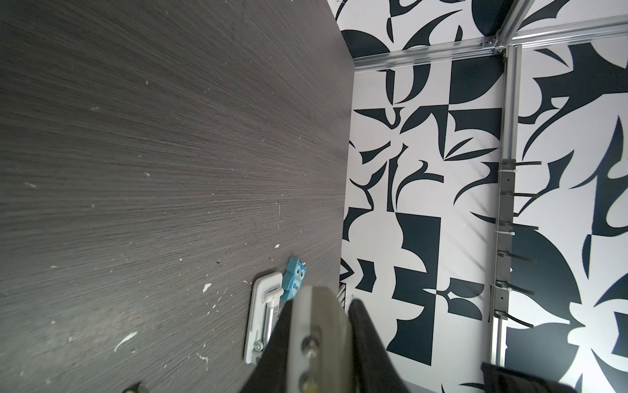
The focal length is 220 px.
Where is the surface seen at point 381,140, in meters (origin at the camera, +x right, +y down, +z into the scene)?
(0.202, -0.152, 0.749)

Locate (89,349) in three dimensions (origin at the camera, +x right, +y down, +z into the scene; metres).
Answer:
(-0.169, 0.109, 0.159)

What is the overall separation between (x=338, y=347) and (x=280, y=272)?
321 mm

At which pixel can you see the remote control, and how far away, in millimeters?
(320, 323), 69 millimeters

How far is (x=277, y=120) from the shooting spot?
351 mm

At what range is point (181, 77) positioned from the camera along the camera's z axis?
20.7cm

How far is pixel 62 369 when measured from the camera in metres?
0.15

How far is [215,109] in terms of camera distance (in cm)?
24.3

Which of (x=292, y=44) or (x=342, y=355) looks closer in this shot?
(x=342, y=355)

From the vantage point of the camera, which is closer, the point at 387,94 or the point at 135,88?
the point at 135,88

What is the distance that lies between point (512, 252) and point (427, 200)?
244 mm

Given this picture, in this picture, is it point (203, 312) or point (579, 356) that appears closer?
point (203, 312)

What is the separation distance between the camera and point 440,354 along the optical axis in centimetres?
66.0

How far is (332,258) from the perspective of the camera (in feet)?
2.11

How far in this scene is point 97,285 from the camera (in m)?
0.16

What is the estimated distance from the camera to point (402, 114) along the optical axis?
2.380 ft

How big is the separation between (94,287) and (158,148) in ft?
0.35

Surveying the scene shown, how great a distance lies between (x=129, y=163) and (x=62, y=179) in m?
0.04
